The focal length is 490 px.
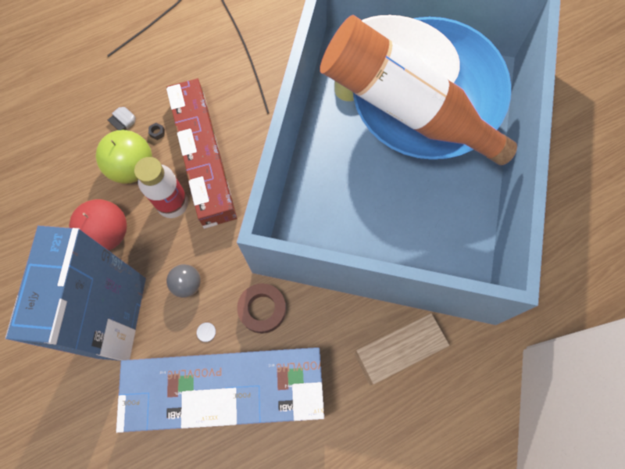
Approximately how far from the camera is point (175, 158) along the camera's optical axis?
26.24 inches

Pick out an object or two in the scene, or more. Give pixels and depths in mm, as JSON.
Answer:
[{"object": "ball", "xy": [183, 281], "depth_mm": 571}, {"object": "box", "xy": [76, 297], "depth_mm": 446}]

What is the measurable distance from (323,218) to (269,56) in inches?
10.44

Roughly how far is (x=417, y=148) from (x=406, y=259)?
13.6cm

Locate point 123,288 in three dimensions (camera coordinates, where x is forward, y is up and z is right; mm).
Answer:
(547, -60, -209)

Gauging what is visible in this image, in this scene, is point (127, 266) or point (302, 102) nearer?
point (127, 266)

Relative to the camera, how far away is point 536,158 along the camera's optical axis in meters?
0.528

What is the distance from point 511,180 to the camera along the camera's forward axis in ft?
1.976

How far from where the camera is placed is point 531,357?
21.65 inches

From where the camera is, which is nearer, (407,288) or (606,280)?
(407,288)

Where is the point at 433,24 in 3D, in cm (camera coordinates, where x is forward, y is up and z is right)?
(62.0, 26.3, 15.2)

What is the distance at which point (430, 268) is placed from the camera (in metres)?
0.608

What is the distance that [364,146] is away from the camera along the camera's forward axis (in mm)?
665

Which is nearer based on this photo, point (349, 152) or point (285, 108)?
point (285, 108)

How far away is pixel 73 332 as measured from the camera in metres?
0.446

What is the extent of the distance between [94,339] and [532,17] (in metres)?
0.647

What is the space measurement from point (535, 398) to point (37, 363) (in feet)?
1.843

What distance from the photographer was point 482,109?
2.011ft
